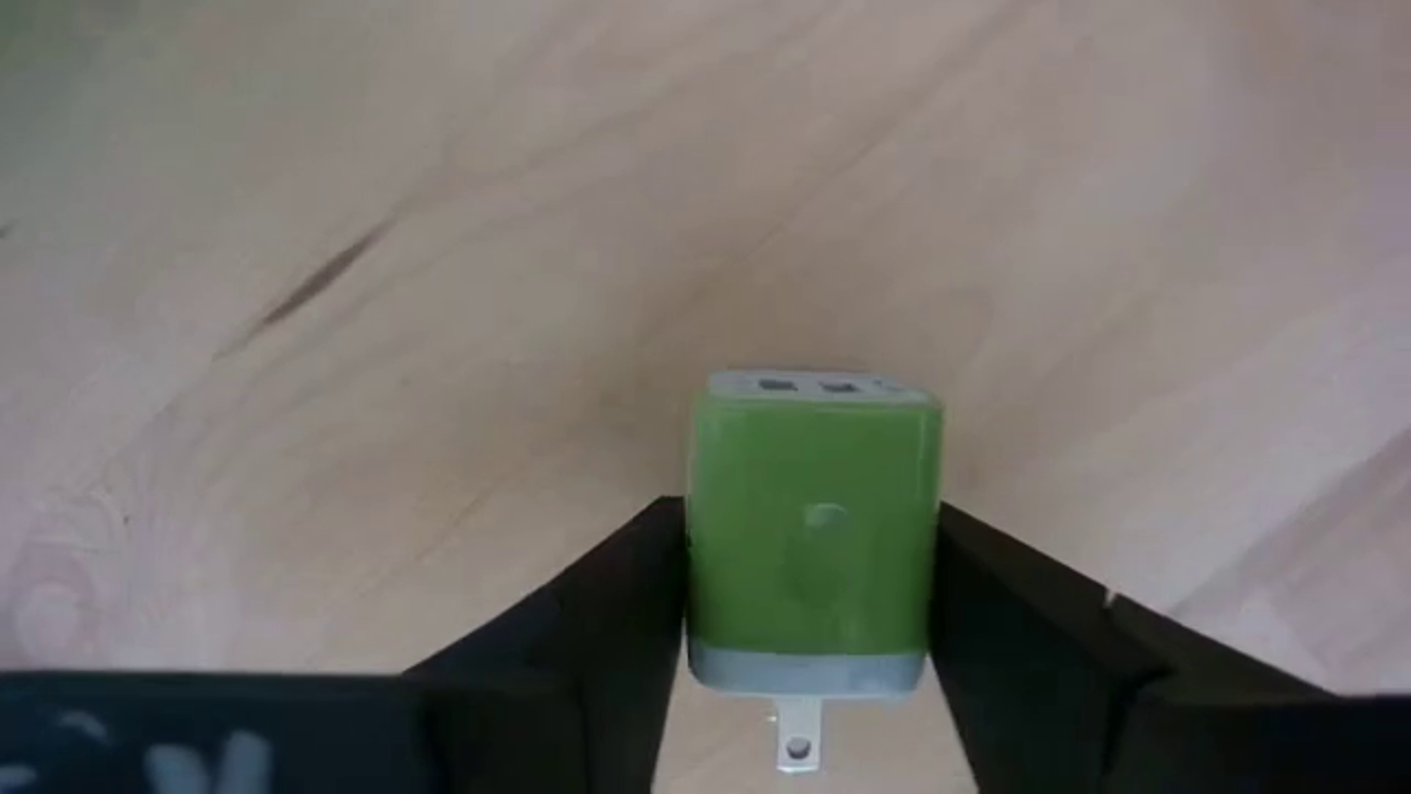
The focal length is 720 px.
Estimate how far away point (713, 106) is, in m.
0.110
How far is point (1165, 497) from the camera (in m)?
0.123
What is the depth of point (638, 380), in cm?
11.7
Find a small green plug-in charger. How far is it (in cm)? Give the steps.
Location: (816, 451)
Endpoints: (690, 567), (928, 575)
Size in the image = √((928 − 690)² + (575 − 567)²) = 238 px
Physical size ≈ 3.0 cm
Depth = focal length × physical size / size in the image = 720 × 3.0 / 238 = 9.1 cm
